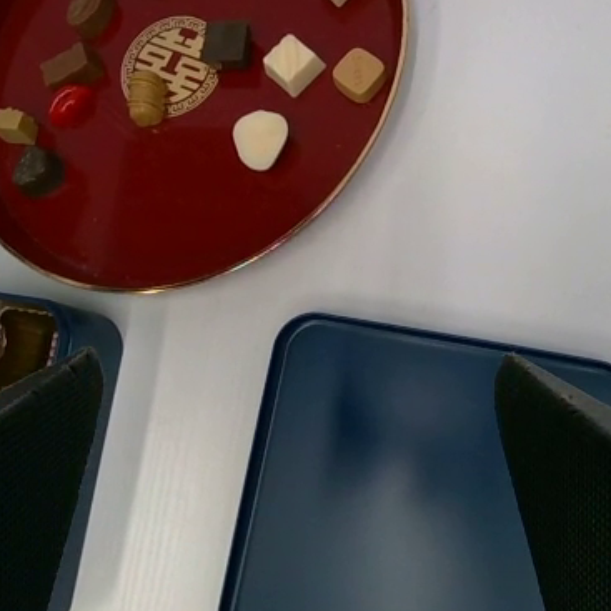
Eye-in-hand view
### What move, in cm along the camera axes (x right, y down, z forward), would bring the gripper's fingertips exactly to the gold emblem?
(-8.8, -17.1, 26.6)

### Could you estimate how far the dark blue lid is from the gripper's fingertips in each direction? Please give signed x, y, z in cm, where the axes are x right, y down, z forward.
(4.0, 12.4, 17.7)

